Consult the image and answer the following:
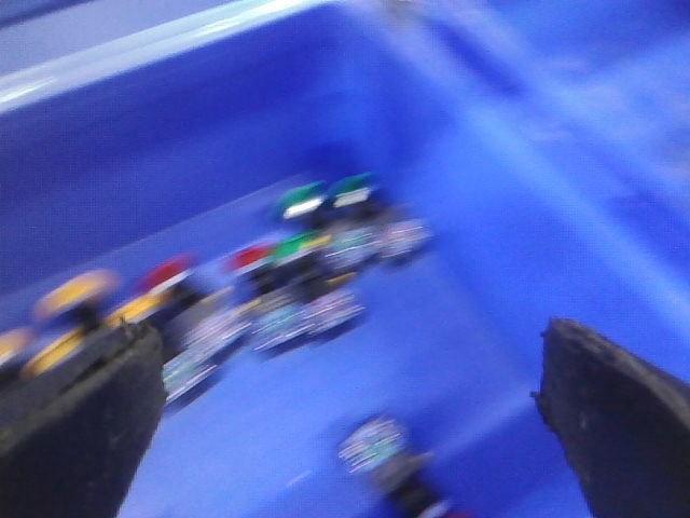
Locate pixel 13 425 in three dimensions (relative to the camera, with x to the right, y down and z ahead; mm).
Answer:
(-41, 24, 66)

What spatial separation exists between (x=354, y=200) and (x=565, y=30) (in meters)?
0.28

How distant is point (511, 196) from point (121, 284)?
0.29 metres

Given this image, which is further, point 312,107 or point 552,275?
point 312,107

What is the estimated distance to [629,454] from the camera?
0.250 feet

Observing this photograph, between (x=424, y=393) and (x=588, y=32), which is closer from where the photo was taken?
(x=424, y=393)

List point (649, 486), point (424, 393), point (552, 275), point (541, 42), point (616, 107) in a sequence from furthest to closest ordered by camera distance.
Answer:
point (616, 107), point (541, 42), point (424, 393), point (552, 275), point (649, 486)

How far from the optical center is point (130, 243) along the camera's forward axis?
416 millimetres

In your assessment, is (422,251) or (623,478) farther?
(422,251)

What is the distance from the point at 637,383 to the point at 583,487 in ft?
0.08

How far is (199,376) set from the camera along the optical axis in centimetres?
34.7

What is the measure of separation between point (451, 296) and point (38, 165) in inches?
11.53

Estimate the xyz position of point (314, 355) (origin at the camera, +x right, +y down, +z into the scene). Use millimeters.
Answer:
(-23, 87, 382)

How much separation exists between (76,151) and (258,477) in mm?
233

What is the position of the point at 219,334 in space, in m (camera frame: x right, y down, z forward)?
(-0.086, 0.067, 0.360)

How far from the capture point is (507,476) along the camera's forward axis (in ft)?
1.12

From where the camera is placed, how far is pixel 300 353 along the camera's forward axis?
15.06 inches

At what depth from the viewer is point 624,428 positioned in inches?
3.01

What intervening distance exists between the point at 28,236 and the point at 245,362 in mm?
168

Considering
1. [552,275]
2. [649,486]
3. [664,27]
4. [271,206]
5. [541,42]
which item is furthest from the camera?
[664,27]

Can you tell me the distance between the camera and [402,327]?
0.39 metres

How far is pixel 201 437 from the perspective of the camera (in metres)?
0.35

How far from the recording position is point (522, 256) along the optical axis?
32.1 cm
